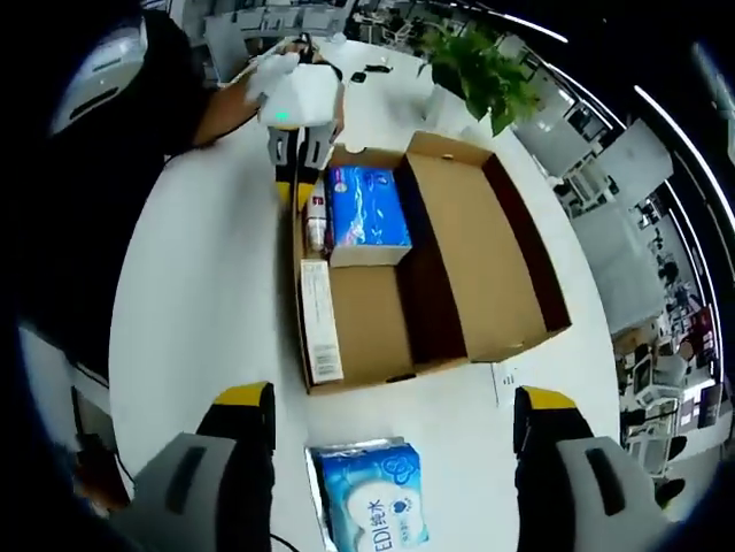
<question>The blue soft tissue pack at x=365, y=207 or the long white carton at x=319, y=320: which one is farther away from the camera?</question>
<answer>blue soft tissue pack</answer>
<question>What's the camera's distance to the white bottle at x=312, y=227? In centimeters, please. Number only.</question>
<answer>29.4</answer>
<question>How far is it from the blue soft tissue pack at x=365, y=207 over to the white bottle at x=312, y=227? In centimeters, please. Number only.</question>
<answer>7.2</answer>
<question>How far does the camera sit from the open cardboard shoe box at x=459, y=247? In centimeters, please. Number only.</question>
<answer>27.6</answer>
